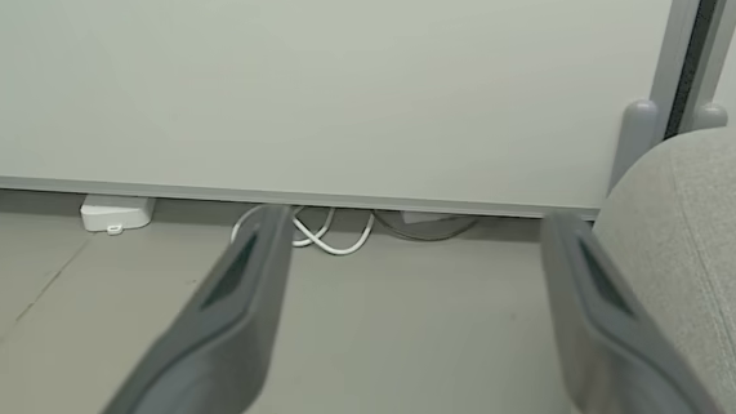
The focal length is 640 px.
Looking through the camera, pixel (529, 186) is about 0.797 metres away.
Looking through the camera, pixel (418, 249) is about 0.871 metres away.
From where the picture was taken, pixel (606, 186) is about 0.780 metres away.
